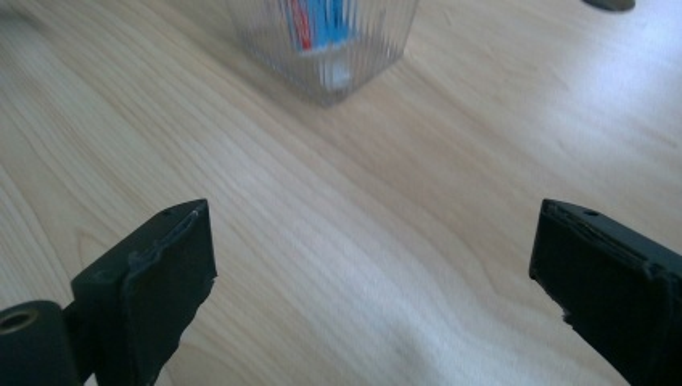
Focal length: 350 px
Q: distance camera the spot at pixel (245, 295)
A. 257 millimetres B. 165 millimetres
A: B
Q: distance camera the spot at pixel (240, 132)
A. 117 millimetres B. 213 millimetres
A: B
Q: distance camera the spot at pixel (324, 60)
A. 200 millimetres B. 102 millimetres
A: A
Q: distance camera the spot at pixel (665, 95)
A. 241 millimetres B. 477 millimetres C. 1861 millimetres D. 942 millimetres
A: A
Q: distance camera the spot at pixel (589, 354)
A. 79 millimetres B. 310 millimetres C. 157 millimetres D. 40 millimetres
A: C
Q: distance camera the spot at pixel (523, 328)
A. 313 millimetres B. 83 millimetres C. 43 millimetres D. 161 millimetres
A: D
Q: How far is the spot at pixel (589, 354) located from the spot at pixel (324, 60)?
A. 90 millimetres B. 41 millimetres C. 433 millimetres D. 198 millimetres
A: D
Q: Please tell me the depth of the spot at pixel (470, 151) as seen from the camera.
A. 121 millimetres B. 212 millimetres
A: B
